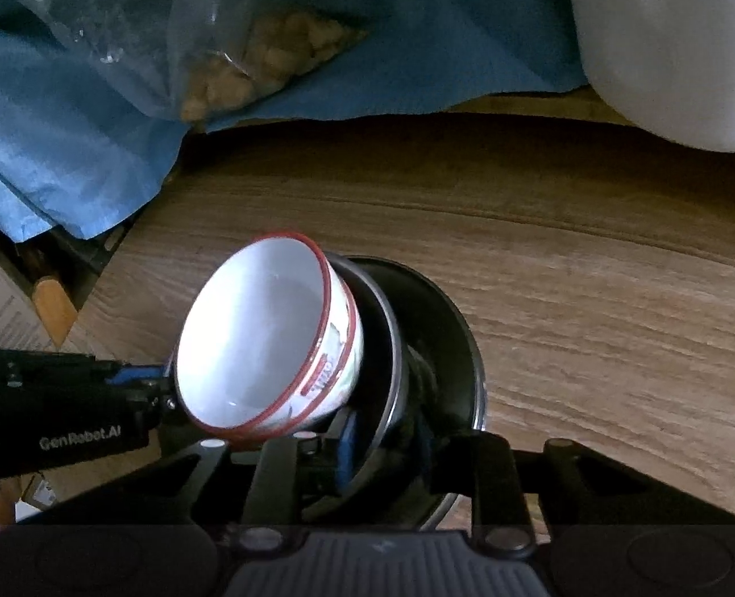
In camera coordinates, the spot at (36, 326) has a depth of 41.8 centimetres.
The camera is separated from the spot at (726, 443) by 12.8 centimetres.
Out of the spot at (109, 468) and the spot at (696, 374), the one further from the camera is the spot at (109, 468).
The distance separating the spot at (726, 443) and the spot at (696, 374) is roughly 3.6 centimetres.
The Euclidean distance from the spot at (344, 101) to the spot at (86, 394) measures 21.8 centimetres.
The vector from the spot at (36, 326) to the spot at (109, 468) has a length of 27.6 centimetres.
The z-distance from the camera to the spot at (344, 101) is 24.9 centimetres.
